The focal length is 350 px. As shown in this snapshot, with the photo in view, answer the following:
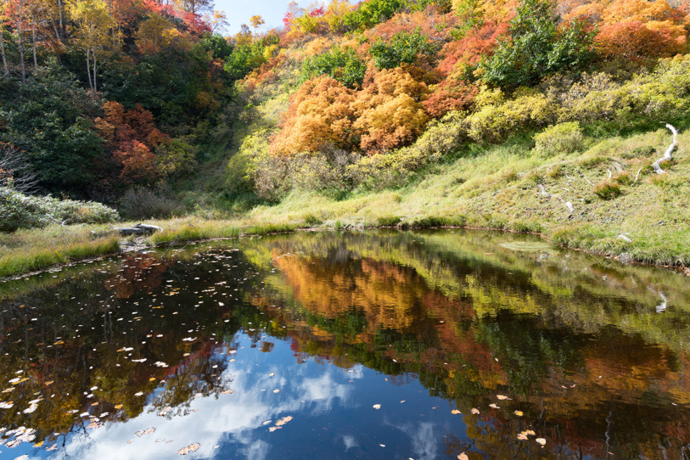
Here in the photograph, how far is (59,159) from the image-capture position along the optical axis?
22.1m

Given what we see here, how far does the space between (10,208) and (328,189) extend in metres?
14.4

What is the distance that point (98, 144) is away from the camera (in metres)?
23.9

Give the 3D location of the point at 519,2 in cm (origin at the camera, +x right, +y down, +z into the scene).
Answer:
(1107, -1442, 2068)

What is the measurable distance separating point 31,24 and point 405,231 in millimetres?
28902

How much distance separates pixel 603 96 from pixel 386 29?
18.5 m

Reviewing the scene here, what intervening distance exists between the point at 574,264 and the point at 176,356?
29.2 ft

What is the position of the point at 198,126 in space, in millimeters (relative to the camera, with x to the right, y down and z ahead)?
(-12973, -9303, 31733)

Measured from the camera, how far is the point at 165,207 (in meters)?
22.5

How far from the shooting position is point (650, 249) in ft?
26.4

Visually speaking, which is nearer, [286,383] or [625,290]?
[286,383]

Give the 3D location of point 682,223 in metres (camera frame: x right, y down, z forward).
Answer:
(8.68, -0.17, 8.43)

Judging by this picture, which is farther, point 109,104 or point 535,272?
point 109,104

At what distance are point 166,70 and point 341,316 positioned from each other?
111 ft

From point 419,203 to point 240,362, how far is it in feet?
45.5

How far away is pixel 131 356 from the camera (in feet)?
17.4

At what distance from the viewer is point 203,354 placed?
5.36m

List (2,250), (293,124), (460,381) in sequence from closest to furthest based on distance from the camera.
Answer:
1. (460,381)
2. (2,250)
3. (293,124)

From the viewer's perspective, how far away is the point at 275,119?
29.1 metres

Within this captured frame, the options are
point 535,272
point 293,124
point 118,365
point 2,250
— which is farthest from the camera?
point 293,124

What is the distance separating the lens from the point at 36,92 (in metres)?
22.3

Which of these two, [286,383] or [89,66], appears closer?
[286,383]

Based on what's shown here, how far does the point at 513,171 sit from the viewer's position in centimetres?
1548
